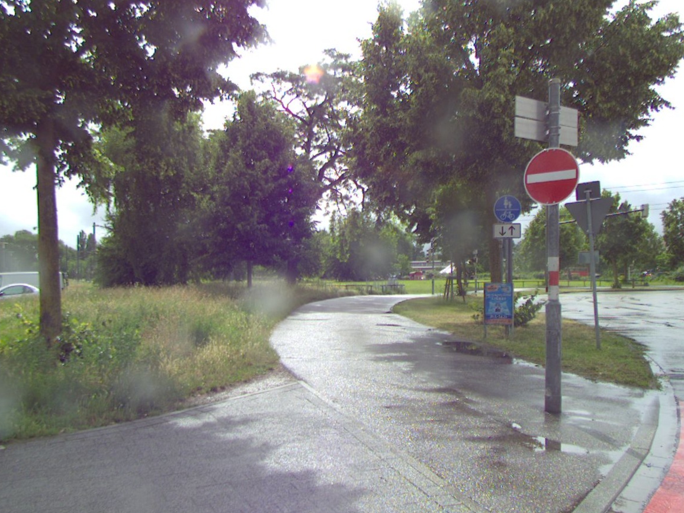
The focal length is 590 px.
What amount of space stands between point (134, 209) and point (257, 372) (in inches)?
885

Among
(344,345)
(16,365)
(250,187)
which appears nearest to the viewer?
(16,365)

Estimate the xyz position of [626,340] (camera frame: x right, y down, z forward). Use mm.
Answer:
(5490, 1596, 11936)

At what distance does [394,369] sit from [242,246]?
18070 mm

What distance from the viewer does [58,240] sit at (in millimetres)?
9042

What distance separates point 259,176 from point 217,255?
3904mm

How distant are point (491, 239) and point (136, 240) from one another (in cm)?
2007

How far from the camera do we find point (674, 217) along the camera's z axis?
6336 centimetres

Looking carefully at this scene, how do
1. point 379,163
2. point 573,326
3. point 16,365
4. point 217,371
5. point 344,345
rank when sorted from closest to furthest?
1. point 16,365
2. point 217,371
3. point 344,345
4. point 573,326
5. point 379,163

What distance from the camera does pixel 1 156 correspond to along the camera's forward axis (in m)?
9.00

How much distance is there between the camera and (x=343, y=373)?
27.5 ft

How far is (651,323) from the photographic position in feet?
55.6

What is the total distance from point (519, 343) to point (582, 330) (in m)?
2.47

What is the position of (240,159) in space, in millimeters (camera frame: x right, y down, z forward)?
(-4475, -4084, 25633)

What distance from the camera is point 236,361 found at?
8.80 meters

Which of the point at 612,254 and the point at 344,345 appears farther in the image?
the point at 612,254

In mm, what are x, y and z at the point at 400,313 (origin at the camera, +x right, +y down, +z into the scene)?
(1981, 1888, 20626)

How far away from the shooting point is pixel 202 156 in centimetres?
2774

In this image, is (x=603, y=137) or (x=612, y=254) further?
(x=612, y=254)

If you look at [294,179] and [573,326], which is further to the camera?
[294,179]

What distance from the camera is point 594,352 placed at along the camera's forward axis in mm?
10740

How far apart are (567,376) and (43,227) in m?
8.11

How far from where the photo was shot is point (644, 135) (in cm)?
1437
